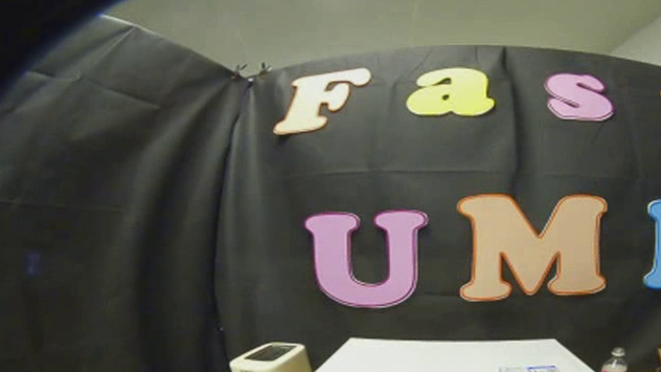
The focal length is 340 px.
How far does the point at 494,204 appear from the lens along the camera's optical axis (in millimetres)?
598

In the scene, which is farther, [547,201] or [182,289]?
[182,289]

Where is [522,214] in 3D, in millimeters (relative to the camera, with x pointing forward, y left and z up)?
(576, -373, -52)

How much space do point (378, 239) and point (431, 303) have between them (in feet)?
0.616

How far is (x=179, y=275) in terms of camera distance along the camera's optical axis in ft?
2.536

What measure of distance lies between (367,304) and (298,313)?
0.569 ft

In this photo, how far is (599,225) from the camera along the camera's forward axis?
511mm

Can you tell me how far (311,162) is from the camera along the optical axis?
786mm

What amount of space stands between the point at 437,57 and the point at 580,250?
617 mm

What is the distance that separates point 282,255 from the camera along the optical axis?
76.1cm

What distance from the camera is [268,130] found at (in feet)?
2.800

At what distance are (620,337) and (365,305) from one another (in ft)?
1.896

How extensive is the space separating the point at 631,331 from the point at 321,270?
28.10 inches

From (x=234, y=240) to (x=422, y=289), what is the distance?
0.480 m

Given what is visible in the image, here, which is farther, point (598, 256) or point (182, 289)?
point (182, 289)

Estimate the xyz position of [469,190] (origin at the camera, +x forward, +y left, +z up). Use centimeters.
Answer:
(64.2, -28.0, -0.4)

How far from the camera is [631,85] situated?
54.6cm

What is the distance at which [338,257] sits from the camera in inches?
27.67

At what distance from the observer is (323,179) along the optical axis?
764 millimetres

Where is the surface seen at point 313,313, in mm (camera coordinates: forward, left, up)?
(704, 51, -317)
